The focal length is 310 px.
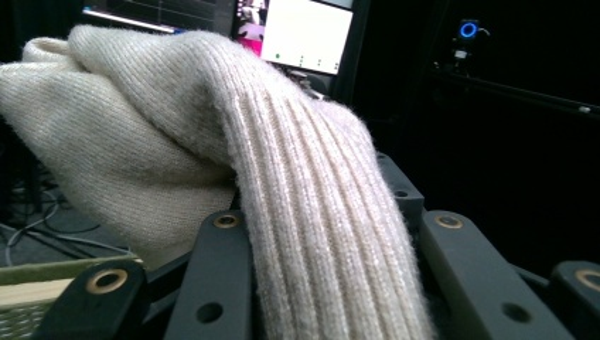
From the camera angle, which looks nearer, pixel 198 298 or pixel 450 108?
pixel 198 298

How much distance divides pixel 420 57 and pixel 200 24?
1.085 metres

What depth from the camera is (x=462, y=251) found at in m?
0.066

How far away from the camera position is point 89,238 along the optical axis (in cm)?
137.3

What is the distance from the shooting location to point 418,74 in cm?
141.4

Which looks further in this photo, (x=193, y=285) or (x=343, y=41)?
(x=343, y=41)

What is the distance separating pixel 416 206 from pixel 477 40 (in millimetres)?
1508

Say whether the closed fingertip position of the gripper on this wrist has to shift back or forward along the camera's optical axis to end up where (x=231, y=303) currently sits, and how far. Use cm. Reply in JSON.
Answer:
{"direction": "back", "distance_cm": 5.8}

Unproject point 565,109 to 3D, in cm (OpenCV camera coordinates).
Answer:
(85.3, -19.1, 97.0)

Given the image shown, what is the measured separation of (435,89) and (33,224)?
1921mm

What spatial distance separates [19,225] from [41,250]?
20.3cm

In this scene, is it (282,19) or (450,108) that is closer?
(450,108)

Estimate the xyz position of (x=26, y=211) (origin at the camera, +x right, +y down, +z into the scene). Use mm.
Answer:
(-1262, 195, 1408)

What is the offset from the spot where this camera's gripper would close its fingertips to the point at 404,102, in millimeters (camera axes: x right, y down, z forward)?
(499, -330, 1364)

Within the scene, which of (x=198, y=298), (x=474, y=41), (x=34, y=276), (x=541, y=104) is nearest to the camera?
(x=198, y=298)

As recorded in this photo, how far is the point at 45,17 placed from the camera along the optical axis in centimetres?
119.9

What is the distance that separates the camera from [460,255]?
65mm

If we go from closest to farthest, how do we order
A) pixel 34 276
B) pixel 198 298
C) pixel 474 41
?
pixel 198 298
pixel 34 276
pixel 474 41

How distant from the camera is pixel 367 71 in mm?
1461

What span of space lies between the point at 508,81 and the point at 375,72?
0.544 meters

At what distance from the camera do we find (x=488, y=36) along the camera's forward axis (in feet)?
4.092

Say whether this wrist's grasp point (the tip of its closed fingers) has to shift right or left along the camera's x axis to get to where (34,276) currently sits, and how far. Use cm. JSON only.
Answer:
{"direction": "left", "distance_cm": 27.1}

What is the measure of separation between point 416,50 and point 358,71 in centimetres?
29.0

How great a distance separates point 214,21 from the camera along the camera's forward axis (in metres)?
1.533

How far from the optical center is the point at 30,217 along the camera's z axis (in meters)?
1.405

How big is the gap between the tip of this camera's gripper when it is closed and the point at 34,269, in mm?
340

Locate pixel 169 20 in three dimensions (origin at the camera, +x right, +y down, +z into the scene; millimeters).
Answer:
(-634, -730, 1491)
